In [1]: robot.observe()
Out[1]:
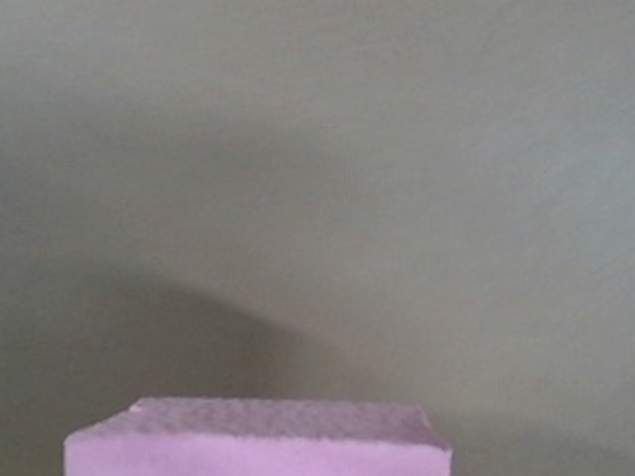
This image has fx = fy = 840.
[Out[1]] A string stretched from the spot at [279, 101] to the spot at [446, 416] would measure 10.2 cm.
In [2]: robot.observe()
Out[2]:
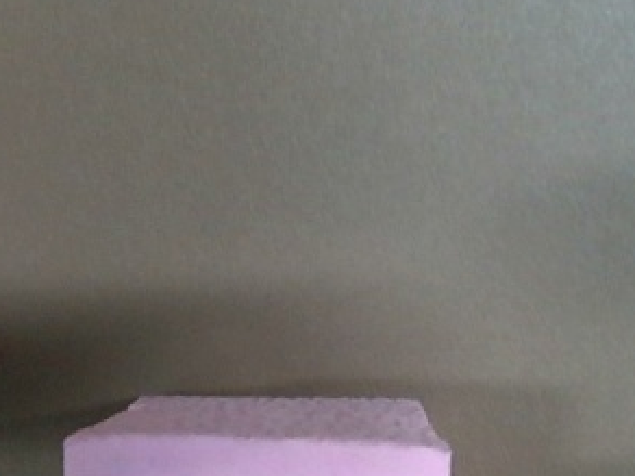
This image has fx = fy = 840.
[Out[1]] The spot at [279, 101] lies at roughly 23.9 cm from the camera.
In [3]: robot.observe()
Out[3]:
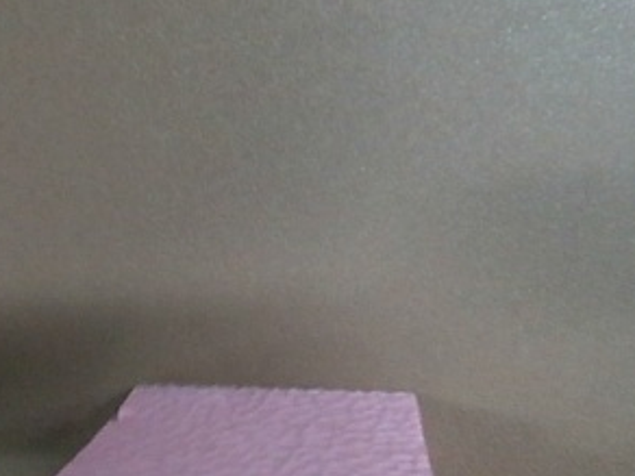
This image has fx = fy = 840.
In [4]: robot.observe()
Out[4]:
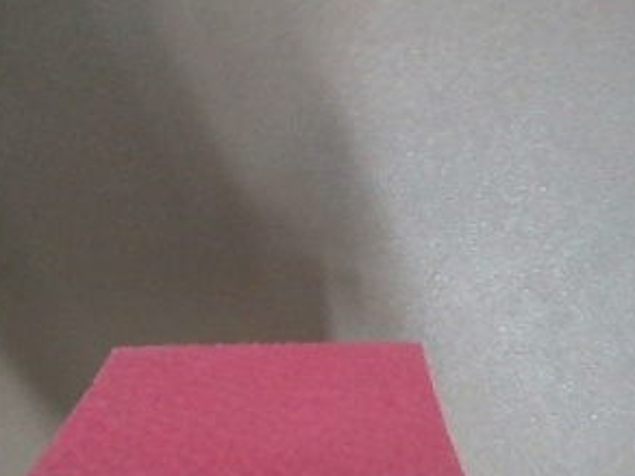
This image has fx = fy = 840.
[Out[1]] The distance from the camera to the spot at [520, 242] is 23.8 cm.
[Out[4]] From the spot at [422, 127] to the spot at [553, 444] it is 8.8 cm.
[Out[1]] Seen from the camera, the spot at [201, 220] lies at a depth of 24.2 cm.
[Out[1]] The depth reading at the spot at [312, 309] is 24.3 cm.
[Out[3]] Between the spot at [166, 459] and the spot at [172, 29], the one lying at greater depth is the spot at [172, 29].
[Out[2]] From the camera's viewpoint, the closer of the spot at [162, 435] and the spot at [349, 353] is the spot at [162, 435].
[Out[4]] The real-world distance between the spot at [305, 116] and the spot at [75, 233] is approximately 6.2 cm.
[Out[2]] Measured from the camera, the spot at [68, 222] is 18.6 cm away.
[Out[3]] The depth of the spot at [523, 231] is 17.7 cm.
